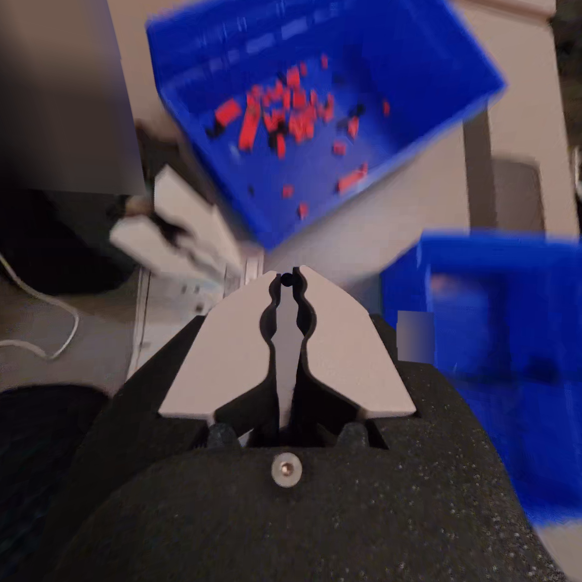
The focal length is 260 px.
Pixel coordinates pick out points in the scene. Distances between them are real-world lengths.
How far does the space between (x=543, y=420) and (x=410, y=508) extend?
404mm

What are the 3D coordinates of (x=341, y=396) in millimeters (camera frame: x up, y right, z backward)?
(-27, 13, -67)

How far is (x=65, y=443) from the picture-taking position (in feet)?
0.766

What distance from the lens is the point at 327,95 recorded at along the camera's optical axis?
346 millimetres

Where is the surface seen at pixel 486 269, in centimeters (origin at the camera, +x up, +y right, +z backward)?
(2.8, 25.6, -33.7)

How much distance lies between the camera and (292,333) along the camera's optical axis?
0.992 feet

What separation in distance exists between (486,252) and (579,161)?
1736mm

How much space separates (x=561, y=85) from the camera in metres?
1.466

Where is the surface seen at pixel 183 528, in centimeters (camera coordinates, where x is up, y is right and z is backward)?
(-3.9, -1.8, -4.3)

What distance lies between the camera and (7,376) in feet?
0.811

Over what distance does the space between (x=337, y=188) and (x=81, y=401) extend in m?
0.361

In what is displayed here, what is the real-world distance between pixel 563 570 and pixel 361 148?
23.34 inches

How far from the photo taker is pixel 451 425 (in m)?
0.060

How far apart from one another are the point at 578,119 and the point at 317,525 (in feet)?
7.776

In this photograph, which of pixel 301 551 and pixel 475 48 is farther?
pixel 475 48

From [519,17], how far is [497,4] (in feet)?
0.157

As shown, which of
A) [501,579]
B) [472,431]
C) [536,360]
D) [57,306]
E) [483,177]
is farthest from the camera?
[483,177]

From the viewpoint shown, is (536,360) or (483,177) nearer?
(536,360)

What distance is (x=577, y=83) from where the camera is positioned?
4.898 ft

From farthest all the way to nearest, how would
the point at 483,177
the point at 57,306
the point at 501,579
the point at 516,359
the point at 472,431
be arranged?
the point at 483,177 > the point at 516,359 > the point at 57,306 > the point at 472,431 > the point at 501,579

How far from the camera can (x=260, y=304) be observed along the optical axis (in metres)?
0.100

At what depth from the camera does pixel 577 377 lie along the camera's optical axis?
28.1cm

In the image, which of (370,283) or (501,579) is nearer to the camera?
(501,579)
